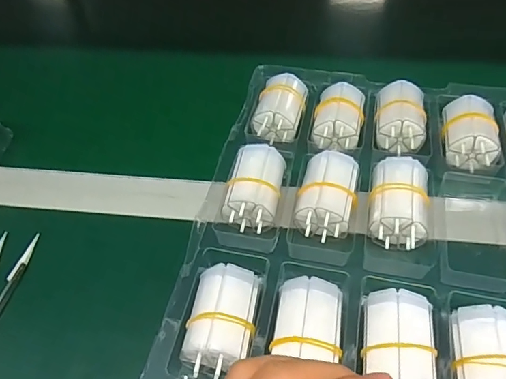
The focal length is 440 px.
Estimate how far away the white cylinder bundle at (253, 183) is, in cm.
32.9
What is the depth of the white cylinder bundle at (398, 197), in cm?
31.9
